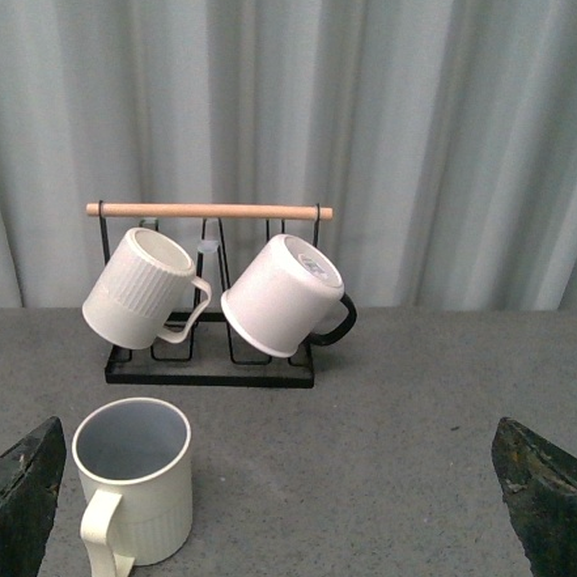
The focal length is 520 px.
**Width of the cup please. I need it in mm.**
Roughly 76 mm.

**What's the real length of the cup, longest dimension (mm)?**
Roughly 119 mm.

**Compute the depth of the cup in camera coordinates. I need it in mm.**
Roughly 335 mm.

